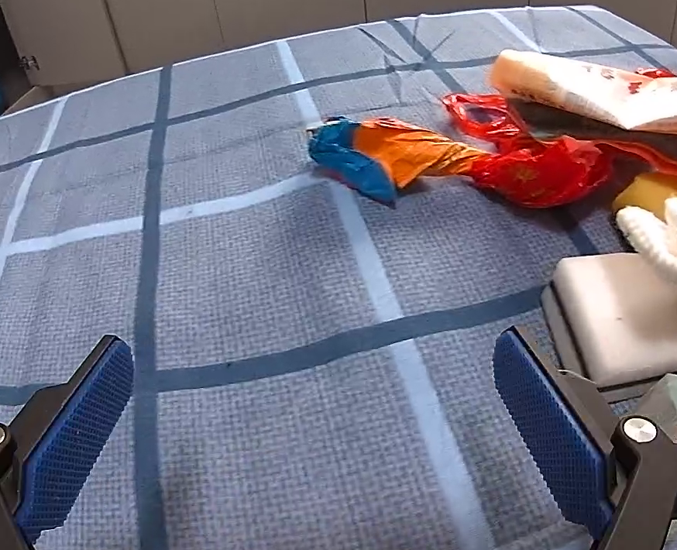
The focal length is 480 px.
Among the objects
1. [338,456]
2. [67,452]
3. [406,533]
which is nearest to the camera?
[67,452]

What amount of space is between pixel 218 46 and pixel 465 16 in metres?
1.08

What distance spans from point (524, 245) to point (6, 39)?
197.4cm

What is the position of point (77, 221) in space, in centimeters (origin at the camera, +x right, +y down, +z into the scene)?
(-15.6, -2.8, 25.6)

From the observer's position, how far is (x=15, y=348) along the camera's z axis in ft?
0.65

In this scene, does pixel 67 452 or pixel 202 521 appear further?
pixel 202 521

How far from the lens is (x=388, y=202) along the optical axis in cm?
23.9

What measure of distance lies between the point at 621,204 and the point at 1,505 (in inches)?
9.84

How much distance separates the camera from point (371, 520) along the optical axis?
142mm

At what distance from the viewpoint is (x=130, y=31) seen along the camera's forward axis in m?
1.25

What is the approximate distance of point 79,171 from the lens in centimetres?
28.9

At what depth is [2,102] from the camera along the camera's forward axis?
55.12 inches

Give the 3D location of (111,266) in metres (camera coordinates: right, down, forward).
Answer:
(-0.117, -0.002, 0.229)

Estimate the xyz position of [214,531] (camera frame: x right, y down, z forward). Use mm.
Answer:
(-40, 88, 143)

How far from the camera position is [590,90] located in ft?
0.66

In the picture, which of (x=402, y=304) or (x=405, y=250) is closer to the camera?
(x=402, y=304)

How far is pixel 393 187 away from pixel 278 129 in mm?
99

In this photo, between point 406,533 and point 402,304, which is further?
point 402,304

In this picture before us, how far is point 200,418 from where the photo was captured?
0.17m

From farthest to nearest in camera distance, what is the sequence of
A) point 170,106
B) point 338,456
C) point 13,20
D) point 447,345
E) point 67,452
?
1. point 13,20
2. point 170,106
3. point 447,345
4. point 338,456
5. point 67,452

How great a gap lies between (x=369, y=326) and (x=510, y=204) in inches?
3.98

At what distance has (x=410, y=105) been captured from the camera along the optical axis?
29.2 centimetres

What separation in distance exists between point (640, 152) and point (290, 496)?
0.675 feet
